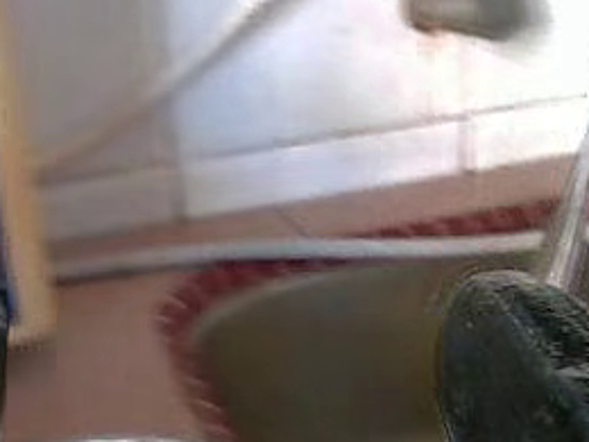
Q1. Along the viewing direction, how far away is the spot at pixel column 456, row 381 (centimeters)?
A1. 10.3 centimeters

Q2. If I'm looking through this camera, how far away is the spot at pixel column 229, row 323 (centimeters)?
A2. 47.4 centimeters

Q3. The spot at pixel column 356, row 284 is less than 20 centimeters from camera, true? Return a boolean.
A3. false

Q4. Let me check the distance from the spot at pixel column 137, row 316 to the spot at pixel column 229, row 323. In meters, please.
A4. 0.054 meters

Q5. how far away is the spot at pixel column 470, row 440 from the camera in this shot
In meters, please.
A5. 0.098 meters

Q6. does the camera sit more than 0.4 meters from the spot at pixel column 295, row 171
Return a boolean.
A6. true

